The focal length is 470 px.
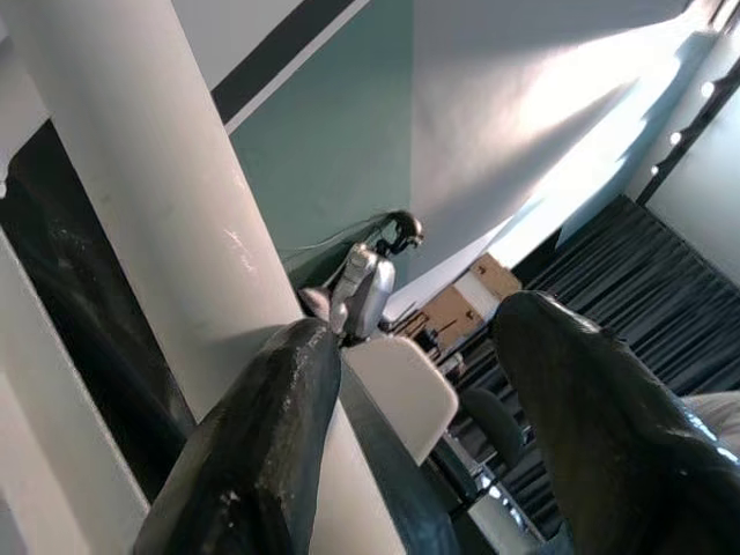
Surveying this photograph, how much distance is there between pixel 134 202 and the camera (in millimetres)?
96

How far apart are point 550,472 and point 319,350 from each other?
4.6 centimetres

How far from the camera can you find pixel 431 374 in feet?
3.640

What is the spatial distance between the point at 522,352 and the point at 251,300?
0.056m

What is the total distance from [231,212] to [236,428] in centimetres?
5.2

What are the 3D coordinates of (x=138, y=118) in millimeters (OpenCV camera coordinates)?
(-48, -32, 95)

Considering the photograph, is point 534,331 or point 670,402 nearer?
point 670,402

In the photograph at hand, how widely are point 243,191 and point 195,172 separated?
11mm

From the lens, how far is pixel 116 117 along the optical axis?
0.311 ft

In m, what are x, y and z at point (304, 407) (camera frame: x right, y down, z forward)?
(-0.011, 0.020, 0.072)

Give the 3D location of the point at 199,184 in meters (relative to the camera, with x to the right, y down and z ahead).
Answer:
(-0.036, -0.019, 0.098)

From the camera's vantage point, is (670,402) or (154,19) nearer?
(670,402)

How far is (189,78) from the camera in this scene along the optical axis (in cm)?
10.1

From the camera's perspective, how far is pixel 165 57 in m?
0.098

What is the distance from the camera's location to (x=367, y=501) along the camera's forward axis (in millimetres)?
104

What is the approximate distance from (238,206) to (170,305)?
2.5 cm

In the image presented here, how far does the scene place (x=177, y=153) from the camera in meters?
0.097

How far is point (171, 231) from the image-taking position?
0.096 meters

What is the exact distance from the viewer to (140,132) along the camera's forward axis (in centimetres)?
9.5
